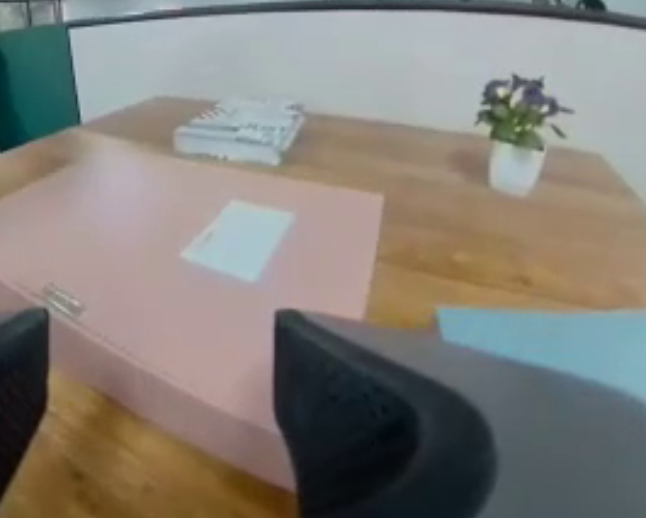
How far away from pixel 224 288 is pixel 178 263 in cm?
3.8

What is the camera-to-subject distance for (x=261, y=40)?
697 millimetres

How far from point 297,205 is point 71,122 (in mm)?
1099

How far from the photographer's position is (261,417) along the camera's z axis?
16.6 centimetres

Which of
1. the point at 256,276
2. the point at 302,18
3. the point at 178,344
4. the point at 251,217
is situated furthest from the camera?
the point at 302,18

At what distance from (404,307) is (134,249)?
8.60 inches

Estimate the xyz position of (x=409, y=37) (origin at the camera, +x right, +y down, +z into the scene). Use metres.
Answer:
(0.190, -0.390, 0.644)

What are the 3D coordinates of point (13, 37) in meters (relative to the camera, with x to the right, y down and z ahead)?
(-1.076, -0.759, 0.819)

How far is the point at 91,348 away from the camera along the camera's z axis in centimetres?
18.1

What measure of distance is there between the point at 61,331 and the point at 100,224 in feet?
0.328

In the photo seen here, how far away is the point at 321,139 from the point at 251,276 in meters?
0.453

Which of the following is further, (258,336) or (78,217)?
(78,217)

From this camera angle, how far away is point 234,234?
10.60 inches

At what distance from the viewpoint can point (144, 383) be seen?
178 millimetres

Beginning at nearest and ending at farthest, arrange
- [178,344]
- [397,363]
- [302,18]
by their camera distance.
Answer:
[397,363] → [178,344] → [302,18]

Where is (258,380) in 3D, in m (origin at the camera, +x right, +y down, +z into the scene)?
(-0.027, 0.057, 0.180)

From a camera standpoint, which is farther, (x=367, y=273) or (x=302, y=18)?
(x=302, y=18)

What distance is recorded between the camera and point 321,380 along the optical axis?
90 millimetres

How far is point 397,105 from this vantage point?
0.726m

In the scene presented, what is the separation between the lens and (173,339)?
0.617 ft

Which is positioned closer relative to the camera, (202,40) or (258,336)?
(258,336)

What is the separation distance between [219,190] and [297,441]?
25.7 cm

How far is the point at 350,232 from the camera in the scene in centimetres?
29.4
